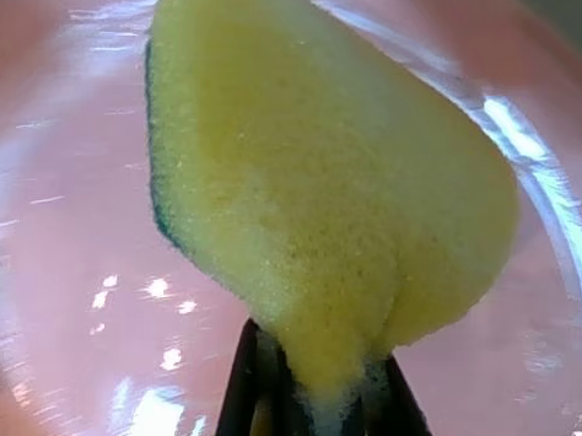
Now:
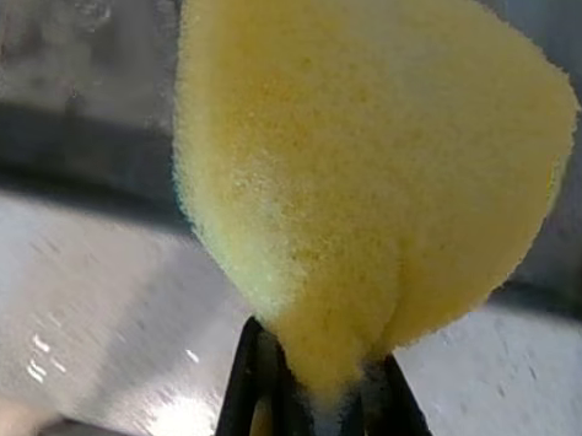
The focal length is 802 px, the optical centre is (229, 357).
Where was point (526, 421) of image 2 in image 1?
out of view
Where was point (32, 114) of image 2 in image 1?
hidden
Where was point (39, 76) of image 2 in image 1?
hidden
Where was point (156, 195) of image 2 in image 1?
hidden
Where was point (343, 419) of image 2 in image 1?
on the gripper
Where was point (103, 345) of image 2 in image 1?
out of view
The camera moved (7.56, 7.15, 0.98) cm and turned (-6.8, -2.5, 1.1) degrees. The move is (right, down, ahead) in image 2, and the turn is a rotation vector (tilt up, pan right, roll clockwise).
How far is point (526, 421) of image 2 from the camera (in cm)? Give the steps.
Same point in image 1: out of view, so can't triangulate
Estimated depth ≈ 36.2 cm
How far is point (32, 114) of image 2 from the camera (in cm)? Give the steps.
Same point in image 1: hidden, so can't triangulate
Estimated depth ≈ 58.5 cm
